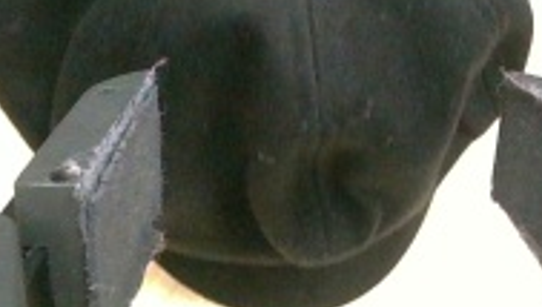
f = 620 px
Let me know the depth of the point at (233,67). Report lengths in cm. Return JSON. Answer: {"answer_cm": 16.5}
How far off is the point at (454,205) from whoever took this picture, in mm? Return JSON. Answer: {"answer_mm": 387}
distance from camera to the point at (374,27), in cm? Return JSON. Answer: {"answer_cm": 16.5}
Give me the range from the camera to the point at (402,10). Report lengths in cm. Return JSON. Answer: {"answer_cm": 16.6}
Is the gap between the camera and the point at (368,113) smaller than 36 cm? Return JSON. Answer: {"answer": true}
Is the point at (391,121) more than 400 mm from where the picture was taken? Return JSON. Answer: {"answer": false}
